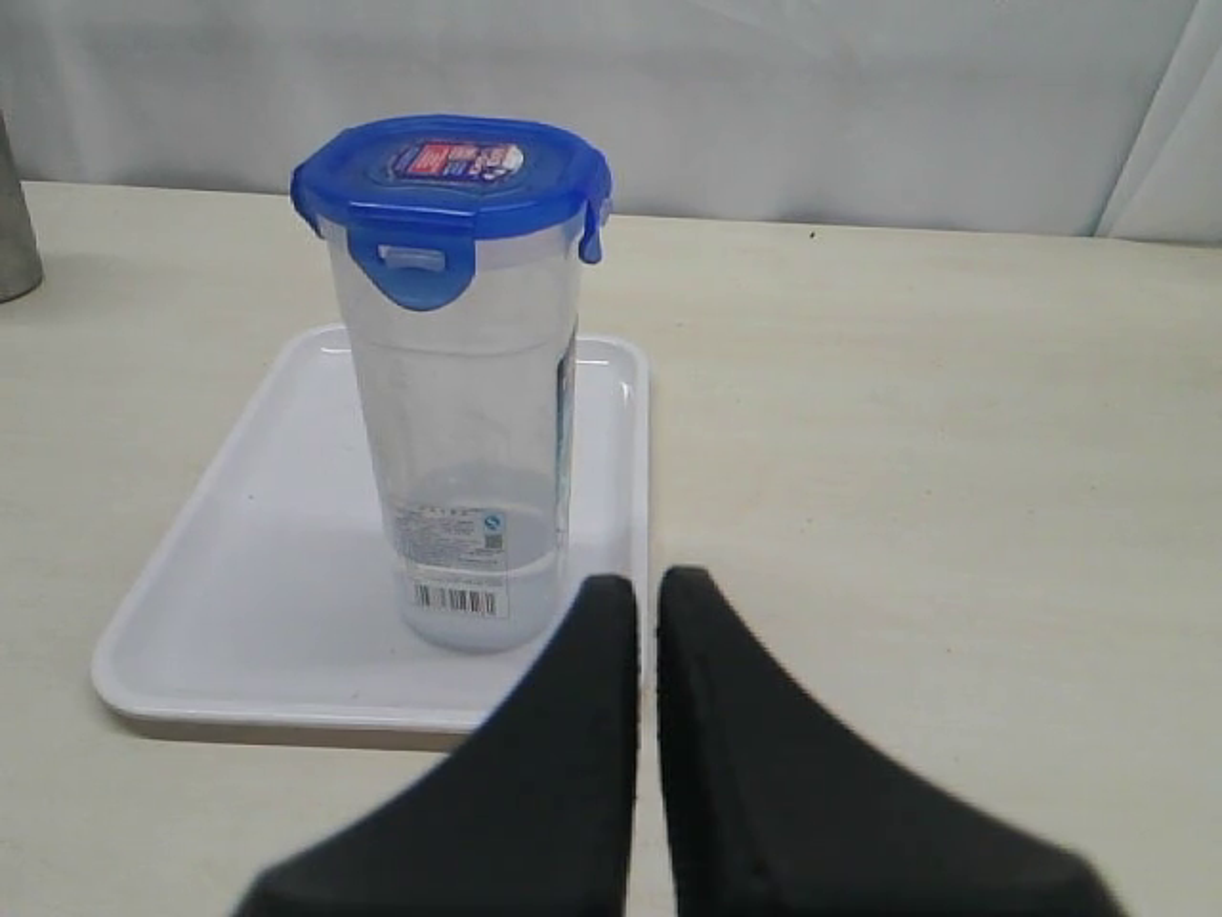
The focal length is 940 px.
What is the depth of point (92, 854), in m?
0.29
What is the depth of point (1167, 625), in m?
0.38
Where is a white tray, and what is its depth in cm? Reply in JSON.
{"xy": [260, 619], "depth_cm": 36.6}
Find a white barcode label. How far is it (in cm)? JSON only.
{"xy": [440, 597], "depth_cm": 34.2}
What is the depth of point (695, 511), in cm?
42.5
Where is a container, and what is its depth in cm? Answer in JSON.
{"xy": [461, 224], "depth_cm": 23.1}
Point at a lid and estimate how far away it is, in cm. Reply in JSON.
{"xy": [426, 186], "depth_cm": 24.2}
